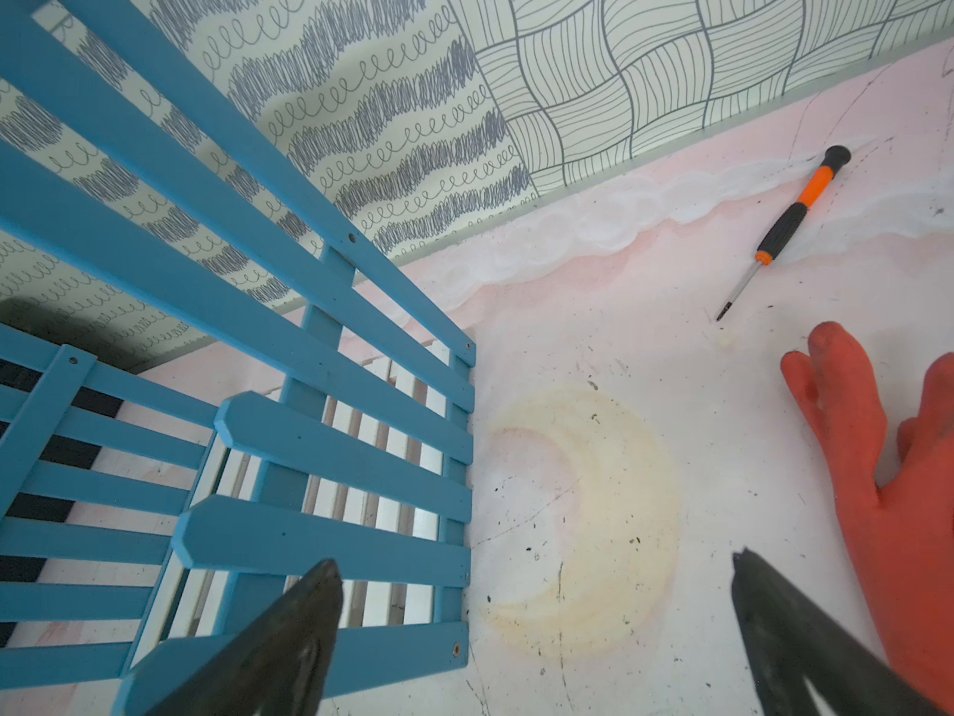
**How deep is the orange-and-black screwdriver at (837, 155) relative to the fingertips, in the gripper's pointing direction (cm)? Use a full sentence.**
The fingertips would come level with the orange-and-black screwdriver at (837, 155) after a forward move of 24.0 centimeters.

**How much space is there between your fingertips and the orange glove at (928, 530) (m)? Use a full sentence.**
The orange glove at (928, 530) sits 0.175 meters from the gripper's fingertips.

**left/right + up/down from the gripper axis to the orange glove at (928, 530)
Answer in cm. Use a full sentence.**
To center the orange glove at (928, 530) on the tool axis, the gripper moves 16.0 centimeters right and 4.6 centimeters down.

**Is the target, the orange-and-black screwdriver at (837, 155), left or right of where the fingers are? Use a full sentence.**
The lateral correction needed for the orange-and-black screwdriver at (837, 155) is to the right.

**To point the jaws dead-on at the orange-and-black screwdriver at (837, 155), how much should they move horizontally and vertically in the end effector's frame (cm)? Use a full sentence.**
In the end effector's frame, pointing the fingers straight at the orange-and-black screwdriver at (837, 155) calls for a shift of 20.7 centimeters right and 7.7 centimeters up.

